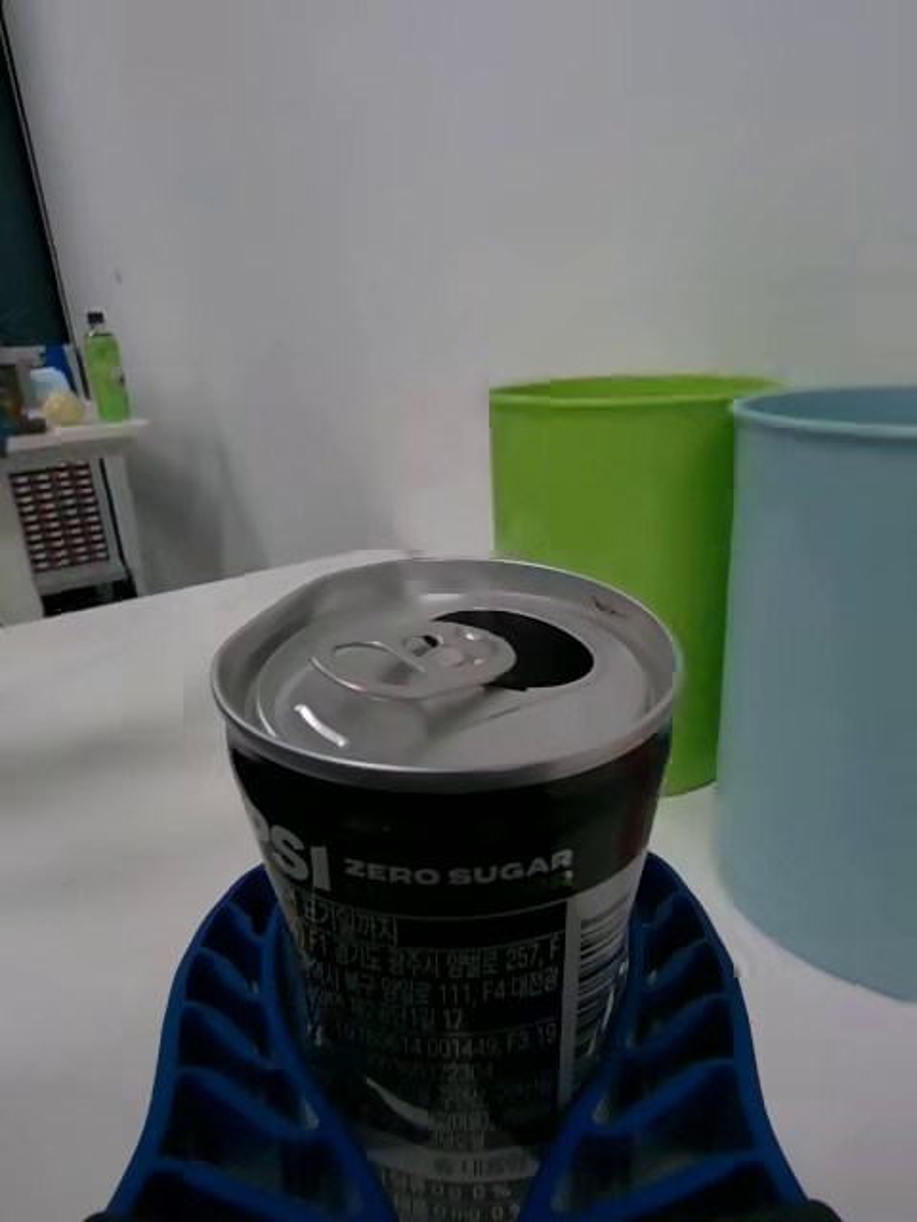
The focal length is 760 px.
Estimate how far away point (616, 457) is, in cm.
35.6
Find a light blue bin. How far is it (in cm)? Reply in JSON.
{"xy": [816, 821], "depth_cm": 29.4}
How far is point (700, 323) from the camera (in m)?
0.482
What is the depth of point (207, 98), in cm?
110.9
